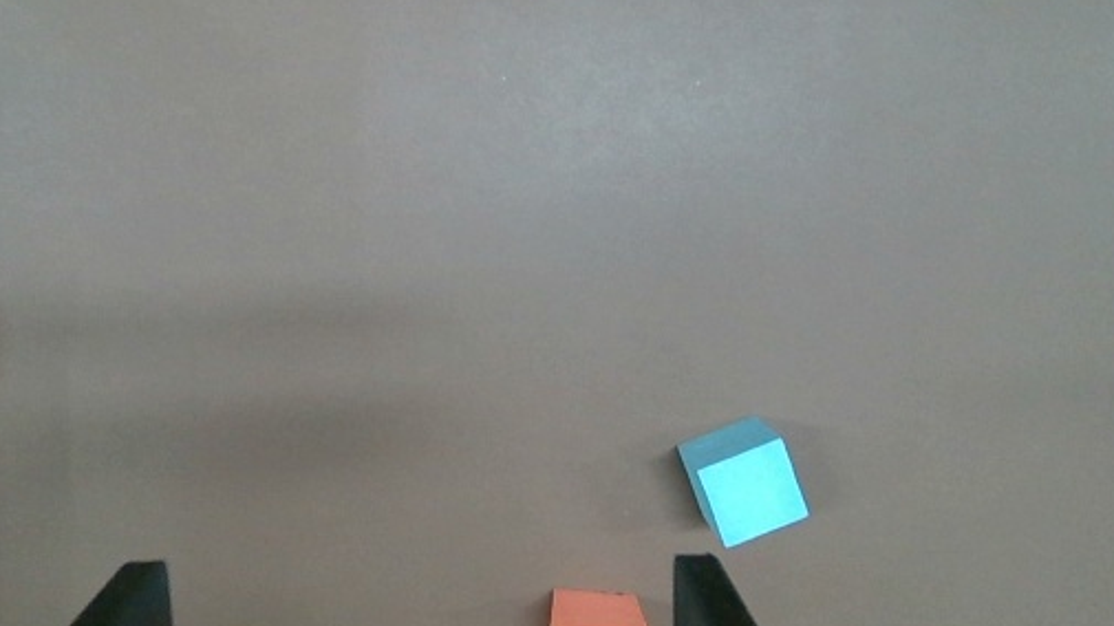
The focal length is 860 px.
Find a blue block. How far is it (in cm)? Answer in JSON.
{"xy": [737, 463], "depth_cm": 57.3}
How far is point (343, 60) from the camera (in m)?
0.595
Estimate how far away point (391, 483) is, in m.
0.622
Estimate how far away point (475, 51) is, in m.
0.596
